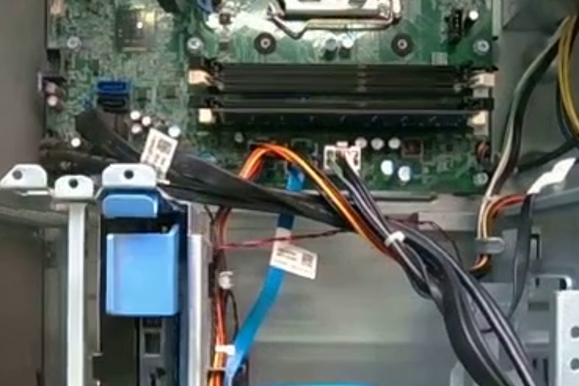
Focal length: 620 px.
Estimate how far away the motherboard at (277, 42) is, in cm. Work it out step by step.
True size: about 24.3 cm
Endpoints: (47, 42), (493, 42)
Size in pixels = 493 - 47 = 446 px
Distance from the camera = focal length * true size / size in pixels = 620 * 24.3 / 446 = 33.8 cm
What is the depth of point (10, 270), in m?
0.304
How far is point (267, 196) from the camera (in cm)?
27.9
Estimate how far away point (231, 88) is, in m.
0.329
